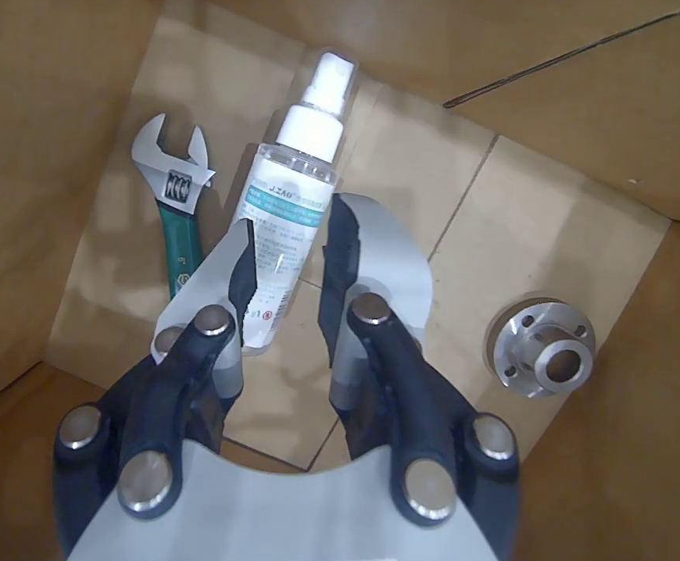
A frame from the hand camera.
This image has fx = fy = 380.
When you look at this picture and think about how far things are from the camera, which would you say is nearer, the point at (484, 426) or the green-handled adjustable wrench near (175, 198)? the point at (484, 426)
When you look at this picture and think about how far things are from the camera, which would you say is nearer, the metal flange near (538, 355) or the white-capped spray bottle near (298, 148)? the white-capped spray bottle
When you look at this picture and think about how far things are from the camera, which would you say is nearer, the point at (608, 394) or the point at (33, 459)? the point at (33, 459)
please estimate depth for the point at (635, 28) ~8.2 cm
